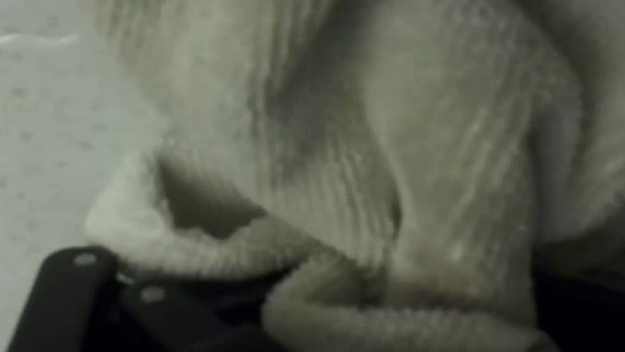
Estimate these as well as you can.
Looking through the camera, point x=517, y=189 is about 4.4 inches away.
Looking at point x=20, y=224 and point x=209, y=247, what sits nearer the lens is point x=209, y=247.
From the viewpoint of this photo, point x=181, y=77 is 4.6 inches away.
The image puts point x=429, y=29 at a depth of 4.2 inches.
